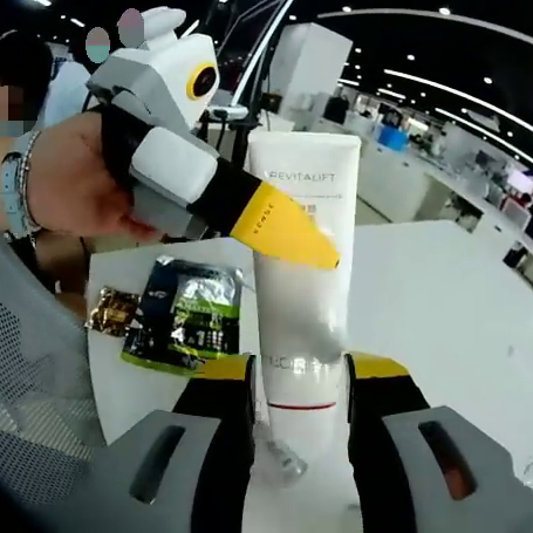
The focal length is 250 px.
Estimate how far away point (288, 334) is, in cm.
10.6
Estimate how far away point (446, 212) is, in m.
3.07
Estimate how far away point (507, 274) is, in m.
0.66
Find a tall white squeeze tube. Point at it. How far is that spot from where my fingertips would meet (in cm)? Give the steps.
Where the fingertips would meet: pixel (321, 348), depth ≈ 12.8 cm
Tall white squeeze tube: pixel (302, 301), depth ≈ 10.4 cm
Forward = object depth - fingertip depth = 10.4 - 12.8 = -2.4 cm
Right of the fingertips ≈ -1.1 cm
Down from the fingertips ≈ -3.2 cm
Straight-line distance = √(forward² + right² + down²) = √((-2.4)² + (-1.1)² + (-3.2)²) = 4.1 cm
